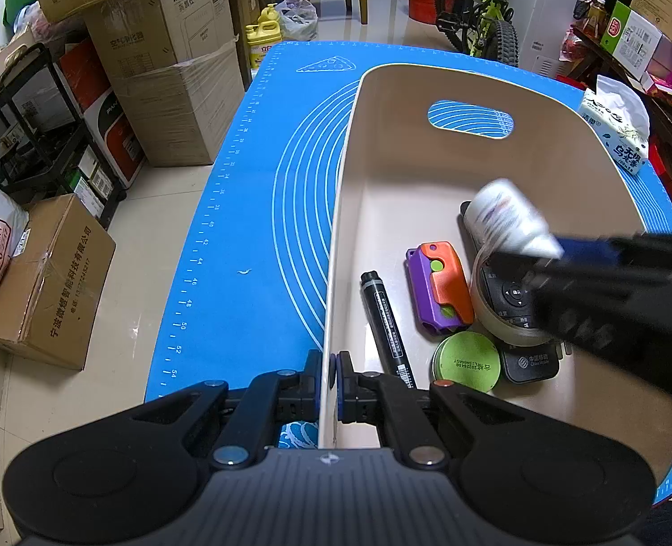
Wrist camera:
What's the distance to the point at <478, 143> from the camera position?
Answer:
Around 10.5 inches.
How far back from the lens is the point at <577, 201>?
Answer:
Around 8.9 inches.
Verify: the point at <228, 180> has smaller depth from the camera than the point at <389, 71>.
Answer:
Nope.
